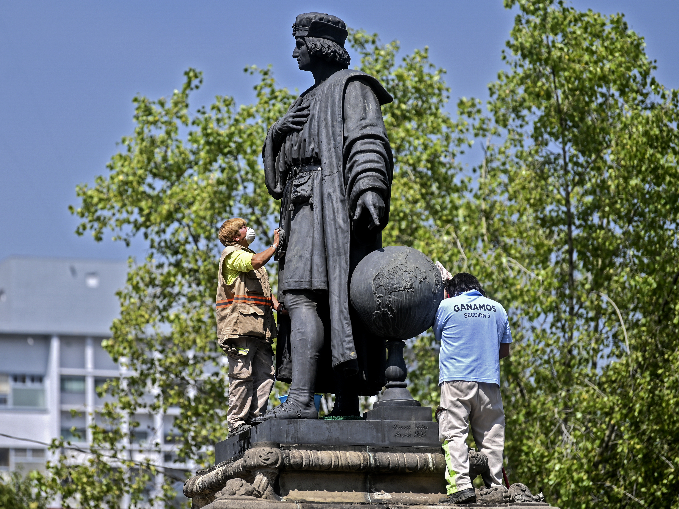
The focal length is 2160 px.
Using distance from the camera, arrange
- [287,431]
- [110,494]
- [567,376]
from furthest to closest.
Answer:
1. [110,494]
2. [567,376]
3. [287,431]

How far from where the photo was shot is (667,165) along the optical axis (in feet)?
110

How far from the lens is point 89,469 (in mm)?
39829

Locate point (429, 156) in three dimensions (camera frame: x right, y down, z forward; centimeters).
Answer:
(177, -192, 4244)

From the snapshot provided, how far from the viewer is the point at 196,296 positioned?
137 ft

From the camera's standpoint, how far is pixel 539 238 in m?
37.0

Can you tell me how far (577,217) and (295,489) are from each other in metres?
25.7

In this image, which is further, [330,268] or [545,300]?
[545,300]

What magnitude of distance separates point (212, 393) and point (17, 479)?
28071 mm

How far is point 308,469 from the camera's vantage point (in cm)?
1265

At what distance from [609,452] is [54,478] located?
10.5m

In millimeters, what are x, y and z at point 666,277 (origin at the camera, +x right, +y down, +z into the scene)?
(5018, 355, 33141)

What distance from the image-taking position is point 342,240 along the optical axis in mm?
14156

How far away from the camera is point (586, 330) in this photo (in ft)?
116

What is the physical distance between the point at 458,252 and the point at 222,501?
76.1 feet

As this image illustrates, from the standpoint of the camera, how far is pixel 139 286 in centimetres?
4249

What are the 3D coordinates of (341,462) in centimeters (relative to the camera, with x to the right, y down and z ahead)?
(1, 123, 1273)

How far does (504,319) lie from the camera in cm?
1381

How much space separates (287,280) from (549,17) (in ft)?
76.5

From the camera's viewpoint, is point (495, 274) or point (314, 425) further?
point (495, 274)

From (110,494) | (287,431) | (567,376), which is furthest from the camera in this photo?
(110,494)

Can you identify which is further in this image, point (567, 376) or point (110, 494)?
point (110, 494)

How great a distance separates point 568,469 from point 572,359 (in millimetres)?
4432
